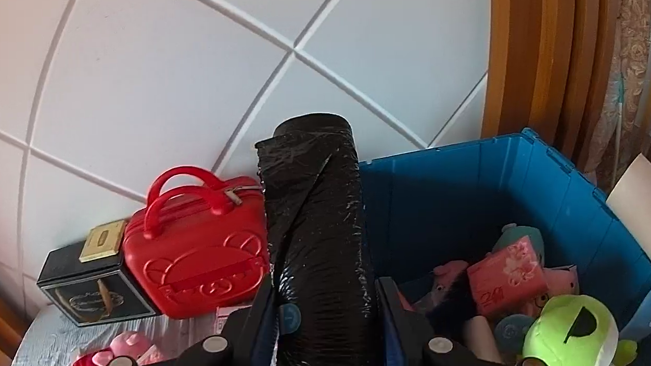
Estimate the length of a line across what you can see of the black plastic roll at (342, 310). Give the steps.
True size ≈ 3.3 cm
Endpoints: (277, 316), (379, 307)
Size in pixels = √((379 - 277)² + (316 - 307)²) = 102 px
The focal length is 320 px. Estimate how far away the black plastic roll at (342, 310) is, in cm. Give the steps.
Distance = focal length · true size / size in pixels = 320 · 3.3 / 102 = 10.4 cm
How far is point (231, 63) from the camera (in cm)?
52.1
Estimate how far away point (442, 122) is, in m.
0.74
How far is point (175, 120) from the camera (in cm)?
54.5
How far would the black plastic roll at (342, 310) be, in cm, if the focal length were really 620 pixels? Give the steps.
Distance = focal length · true size / size in pixels = 620 · 3.3 / 102 = 20.1 cm
